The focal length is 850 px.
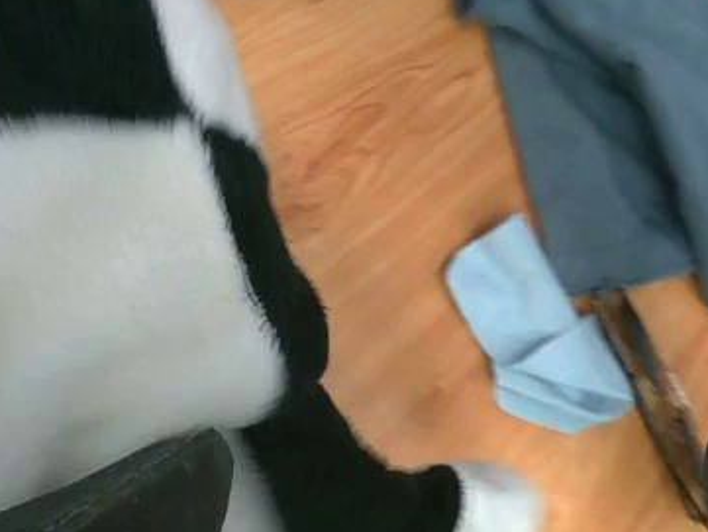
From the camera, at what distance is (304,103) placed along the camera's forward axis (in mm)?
376

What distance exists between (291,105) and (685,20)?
0.789ft

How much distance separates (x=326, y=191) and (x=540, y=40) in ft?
0.455

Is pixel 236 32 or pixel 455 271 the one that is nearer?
pixel 236 32

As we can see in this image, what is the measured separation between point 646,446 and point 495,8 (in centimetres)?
23.9

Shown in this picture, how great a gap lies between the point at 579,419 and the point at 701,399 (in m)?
0.099

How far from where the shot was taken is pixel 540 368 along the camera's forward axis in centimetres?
39.9

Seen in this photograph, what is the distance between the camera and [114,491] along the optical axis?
10.9 centimetres

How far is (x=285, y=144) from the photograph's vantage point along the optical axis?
36.9 centimetres

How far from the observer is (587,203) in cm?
43.8

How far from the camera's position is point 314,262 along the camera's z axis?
0.366 m

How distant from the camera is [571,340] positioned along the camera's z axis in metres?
0.406

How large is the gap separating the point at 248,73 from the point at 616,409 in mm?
238

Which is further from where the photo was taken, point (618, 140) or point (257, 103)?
point (618, 140)

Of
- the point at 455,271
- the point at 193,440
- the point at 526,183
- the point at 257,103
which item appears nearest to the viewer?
the point at 193,440

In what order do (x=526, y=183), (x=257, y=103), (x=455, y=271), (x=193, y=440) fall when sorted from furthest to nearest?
(x=526, y=183) → (x=455, y=271) → (x=257, y=103) → (x=193, y=440)

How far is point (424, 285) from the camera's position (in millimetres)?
390

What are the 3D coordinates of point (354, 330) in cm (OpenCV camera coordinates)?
(0.1, 2.8, 37.0)

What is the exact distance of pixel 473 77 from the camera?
421 mm

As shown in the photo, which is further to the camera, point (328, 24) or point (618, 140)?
point (618, 140)

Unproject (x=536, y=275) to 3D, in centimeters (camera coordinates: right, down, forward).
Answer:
(8.9, 0.5, 40.4)

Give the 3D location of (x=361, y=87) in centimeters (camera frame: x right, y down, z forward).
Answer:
(0.5, -8.0, 39.1)

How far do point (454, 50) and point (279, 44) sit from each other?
0.091 meters
